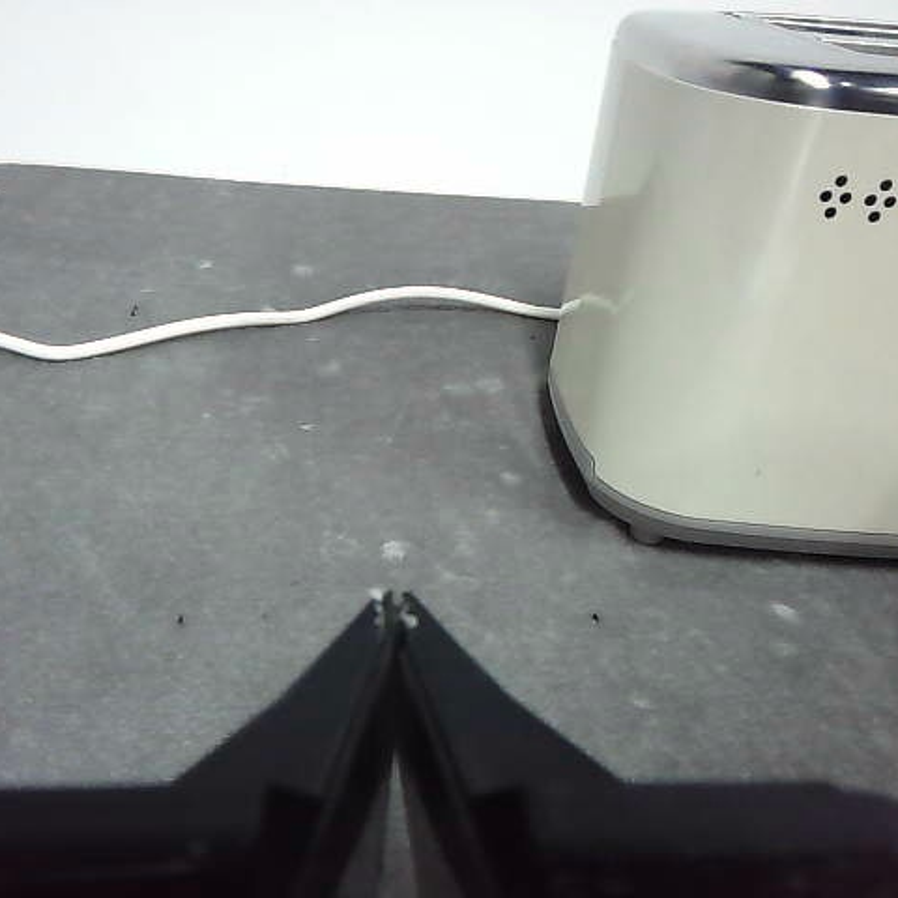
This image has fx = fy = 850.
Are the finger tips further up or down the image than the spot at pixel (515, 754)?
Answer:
up
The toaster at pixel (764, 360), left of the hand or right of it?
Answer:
right
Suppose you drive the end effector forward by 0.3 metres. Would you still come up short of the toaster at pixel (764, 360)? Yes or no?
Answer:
no
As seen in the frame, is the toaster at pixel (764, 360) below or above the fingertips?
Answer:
above
